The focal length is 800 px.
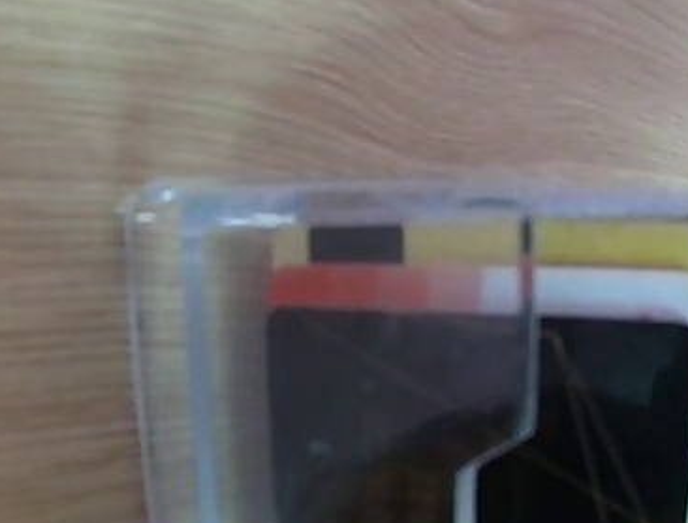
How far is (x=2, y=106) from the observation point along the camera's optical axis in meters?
0.082

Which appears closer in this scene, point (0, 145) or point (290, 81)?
point (0, 145)

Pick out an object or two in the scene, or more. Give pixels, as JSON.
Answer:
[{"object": "clear plastic rack", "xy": [181, 488]}]

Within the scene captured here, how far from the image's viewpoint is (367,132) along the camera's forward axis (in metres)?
0.122

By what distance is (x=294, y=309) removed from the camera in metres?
0.093

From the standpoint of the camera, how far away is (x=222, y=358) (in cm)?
9.8

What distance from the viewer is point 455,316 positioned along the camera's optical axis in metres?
0.084

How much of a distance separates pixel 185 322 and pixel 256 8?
0.145 feet

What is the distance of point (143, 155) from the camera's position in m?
0.095

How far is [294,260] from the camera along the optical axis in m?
0.093

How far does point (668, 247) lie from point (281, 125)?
0.184 ft

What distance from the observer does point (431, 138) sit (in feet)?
0.433

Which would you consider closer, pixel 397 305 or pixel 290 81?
pixel 397 305

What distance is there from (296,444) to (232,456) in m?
0.010

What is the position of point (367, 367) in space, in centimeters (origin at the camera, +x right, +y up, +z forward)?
(0.3, -1.2, 8.8)

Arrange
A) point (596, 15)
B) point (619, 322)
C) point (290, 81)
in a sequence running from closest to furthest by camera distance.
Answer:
point (619, 322) < point (290, 81) < point (596, 15)

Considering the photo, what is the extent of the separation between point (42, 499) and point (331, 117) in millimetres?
67

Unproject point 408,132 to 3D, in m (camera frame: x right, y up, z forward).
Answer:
(0.011, 0.021, 0.128)
